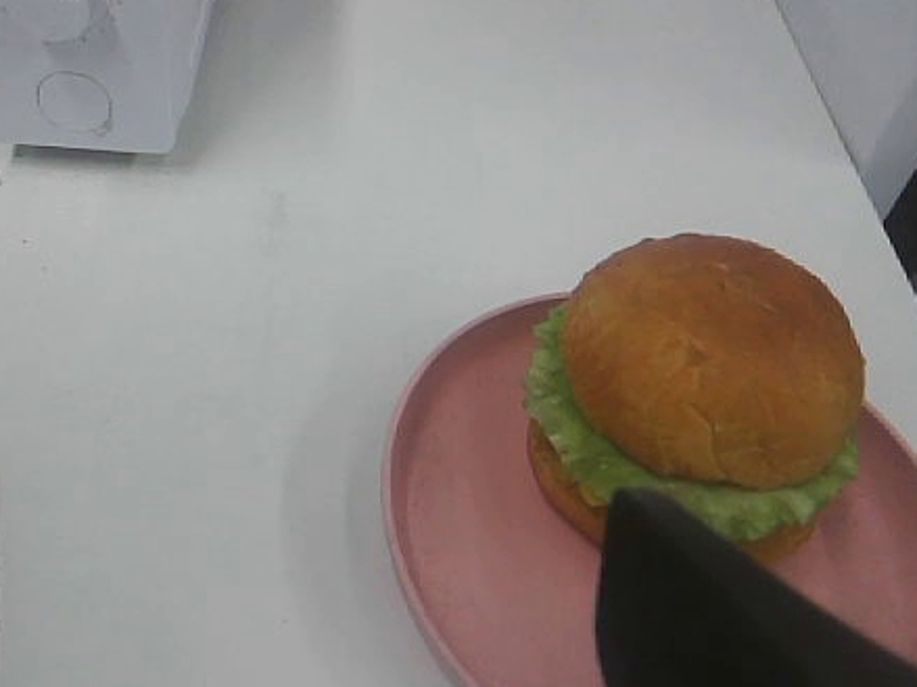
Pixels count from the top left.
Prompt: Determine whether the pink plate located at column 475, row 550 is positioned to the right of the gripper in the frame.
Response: Yes

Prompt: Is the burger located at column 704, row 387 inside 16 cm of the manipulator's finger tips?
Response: No

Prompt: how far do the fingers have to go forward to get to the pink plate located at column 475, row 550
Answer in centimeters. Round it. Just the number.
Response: 22

